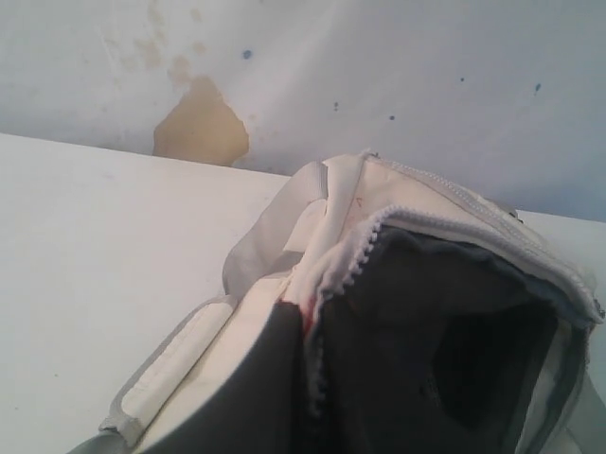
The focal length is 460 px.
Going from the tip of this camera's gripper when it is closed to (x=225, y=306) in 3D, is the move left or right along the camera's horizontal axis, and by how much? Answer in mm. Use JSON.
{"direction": "left", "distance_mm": 71}

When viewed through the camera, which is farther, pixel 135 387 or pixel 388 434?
pixel 135 387

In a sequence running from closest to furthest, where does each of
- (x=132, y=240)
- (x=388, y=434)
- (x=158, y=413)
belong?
(x=388, y=434) < (x=158, y=413) < (x=132, y=240)

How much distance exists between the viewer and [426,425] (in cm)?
6.7

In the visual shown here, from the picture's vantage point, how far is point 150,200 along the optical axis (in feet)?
1.801

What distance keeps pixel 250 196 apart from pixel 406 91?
231 millimetres

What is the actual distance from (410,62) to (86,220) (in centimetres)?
39.9

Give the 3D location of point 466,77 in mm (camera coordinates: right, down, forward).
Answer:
(193, -151, 551)

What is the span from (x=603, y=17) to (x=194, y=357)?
53.8 centimetres

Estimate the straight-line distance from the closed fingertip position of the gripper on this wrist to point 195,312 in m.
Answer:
0.325

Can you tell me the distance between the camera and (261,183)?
0.618m

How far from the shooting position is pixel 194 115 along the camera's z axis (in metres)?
0.577

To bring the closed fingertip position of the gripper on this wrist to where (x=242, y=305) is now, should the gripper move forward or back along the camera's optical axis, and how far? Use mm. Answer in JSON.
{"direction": "forward", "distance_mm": 303}

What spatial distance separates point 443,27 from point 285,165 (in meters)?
0.259

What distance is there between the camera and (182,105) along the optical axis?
1.849ft

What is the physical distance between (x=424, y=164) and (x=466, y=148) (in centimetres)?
5.7

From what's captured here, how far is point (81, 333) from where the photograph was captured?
0.408 m

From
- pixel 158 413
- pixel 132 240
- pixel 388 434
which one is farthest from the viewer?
pixel 132 240

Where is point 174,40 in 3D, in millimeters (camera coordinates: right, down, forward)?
(-135, -176, 497)

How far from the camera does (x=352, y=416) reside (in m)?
0.069

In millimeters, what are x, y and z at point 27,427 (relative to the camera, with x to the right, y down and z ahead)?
(-201, 163, 345)

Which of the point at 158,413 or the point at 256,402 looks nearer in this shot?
the point at 256,402

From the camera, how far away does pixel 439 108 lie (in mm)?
581

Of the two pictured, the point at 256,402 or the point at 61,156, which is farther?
the point at 61,156

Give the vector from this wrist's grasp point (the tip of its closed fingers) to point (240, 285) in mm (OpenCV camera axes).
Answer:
(-61, 44, 327)

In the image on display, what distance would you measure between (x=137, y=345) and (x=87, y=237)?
143 mm

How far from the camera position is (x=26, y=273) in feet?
1.440
